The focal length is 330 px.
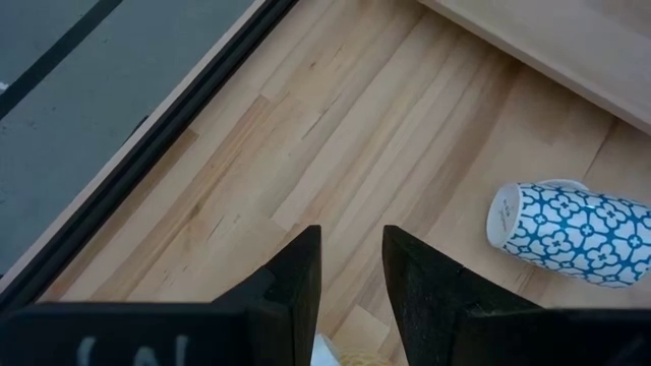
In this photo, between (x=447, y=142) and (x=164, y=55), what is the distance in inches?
51.08

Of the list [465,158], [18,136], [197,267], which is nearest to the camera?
[197,267]

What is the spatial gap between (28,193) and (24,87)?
16.62 inches

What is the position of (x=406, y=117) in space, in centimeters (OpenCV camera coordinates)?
(8.8, -7.7, 36.9)

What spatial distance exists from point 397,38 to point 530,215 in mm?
246

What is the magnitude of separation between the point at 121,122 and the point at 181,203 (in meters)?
1.112

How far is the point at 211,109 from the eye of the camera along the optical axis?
36.1 cm

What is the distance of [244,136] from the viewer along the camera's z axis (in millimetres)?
356

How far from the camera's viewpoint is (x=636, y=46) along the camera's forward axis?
34.9 cm

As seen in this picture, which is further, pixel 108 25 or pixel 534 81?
pixel 108 25

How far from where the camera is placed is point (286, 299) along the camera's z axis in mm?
61

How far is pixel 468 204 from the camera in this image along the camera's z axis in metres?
0.351

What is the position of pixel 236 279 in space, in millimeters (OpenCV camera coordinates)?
(-90, 92, 325)

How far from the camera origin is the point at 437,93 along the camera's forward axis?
0.377 m

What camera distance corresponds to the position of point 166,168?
34.5 centimetres

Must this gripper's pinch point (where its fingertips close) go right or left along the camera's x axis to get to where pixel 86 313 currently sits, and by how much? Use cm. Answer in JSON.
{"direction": "left", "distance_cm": 3.6}

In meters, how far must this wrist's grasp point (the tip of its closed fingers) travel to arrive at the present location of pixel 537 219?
0.239

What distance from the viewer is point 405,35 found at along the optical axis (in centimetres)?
39.1

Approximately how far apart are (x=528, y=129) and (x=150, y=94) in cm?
129.9

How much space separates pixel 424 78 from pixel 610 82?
18.7 centimetres

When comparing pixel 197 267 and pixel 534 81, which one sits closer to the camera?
pixel 197 267

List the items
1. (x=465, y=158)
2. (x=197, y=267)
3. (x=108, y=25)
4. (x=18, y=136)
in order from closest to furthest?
(x=197, y=267), (x=465, y=158), (x=18, y=136), (x=108, y=25)

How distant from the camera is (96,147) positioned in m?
1.199

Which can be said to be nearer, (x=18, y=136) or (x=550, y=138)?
(x=550, y=138)

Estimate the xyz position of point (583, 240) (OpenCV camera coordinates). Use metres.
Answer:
(0.212, 0.045, 0.270)

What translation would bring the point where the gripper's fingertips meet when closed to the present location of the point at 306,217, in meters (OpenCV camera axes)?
(-0.032, 0.013, 0.232)

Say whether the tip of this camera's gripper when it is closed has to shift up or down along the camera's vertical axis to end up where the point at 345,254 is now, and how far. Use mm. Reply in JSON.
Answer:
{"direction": "down", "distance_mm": 50}
